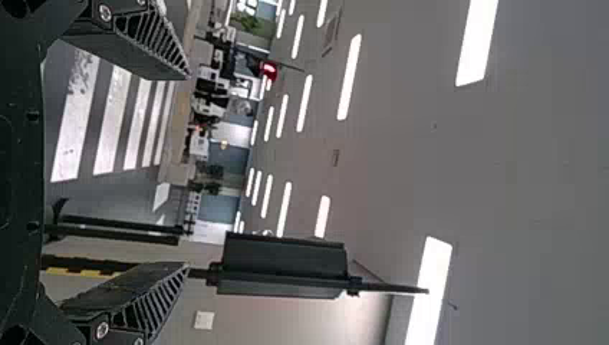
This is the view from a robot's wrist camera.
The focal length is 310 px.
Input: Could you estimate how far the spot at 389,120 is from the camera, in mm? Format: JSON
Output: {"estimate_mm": 3193}
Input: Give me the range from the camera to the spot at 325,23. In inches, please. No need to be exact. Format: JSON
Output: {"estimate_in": 237}
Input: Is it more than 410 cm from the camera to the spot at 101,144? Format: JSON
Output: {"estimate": false}
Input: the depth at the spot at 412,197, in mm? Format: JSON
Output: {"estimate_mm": 2626}
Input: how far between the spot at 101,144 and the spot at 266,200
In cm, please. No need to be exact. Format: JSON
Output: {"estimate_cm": 585}
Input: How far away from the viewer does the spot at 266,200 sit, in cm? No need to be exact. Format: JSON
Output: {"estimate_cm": 851}
